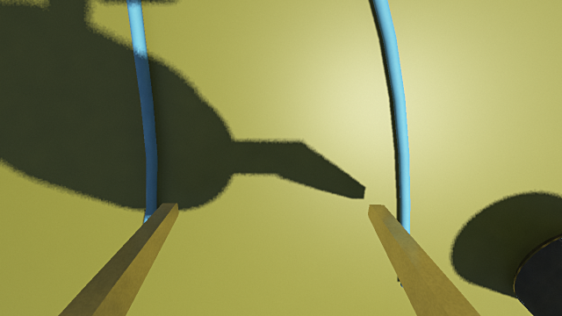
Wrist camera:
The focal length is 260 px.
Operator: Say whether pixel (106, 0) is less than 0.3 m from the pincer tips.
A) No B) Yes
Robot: B) Yes
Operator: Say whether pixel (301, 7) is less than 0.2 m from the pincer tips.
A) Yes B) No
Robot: A) Yes
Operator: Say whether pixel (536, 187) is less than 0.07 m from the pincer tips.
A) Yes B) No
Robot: B) No
